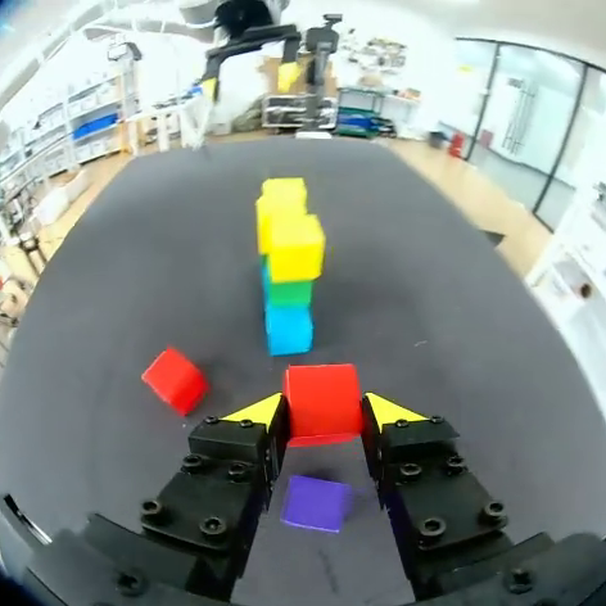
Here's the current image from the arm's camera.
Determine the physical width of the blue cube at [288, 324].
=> 33 millimeters
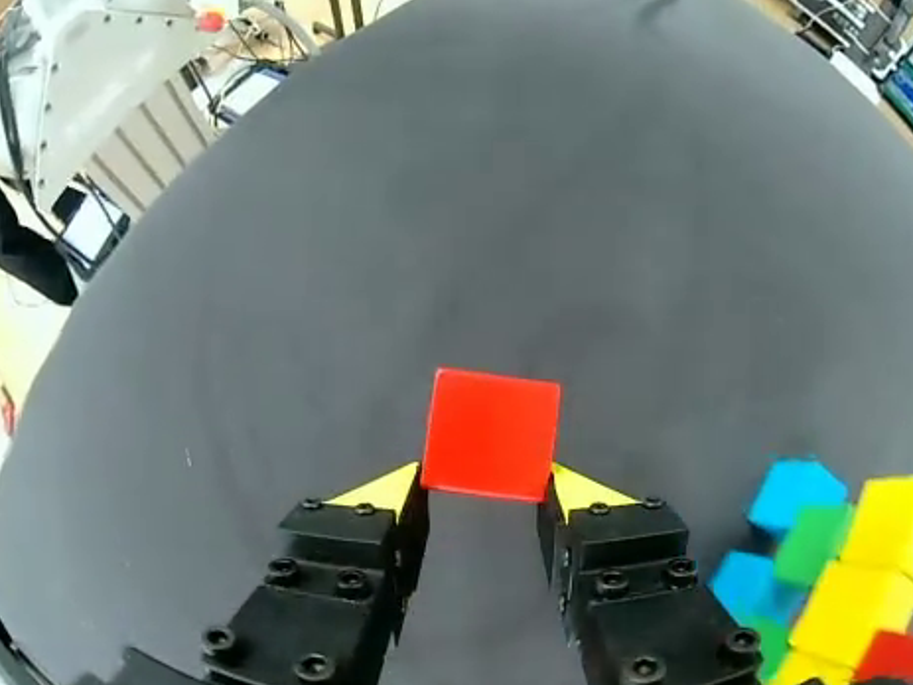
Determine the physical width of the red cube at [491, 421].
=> 28 millimeters
